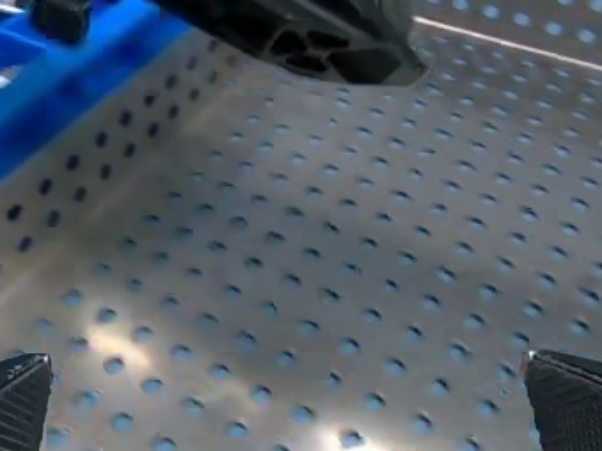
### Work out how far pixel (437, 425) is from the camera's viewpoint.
roughly 238 mm

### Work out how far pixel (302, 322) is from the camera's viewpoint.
roughly 271 mm

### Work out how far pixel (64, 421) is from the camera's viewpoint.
roughly 227 mm

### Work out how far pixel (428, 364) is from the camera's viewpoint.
roughly 258 mm

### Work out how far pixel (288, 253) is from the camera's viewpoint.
roughly 296 mm

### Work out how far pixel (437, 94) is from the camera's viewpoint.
roughly 389 mm

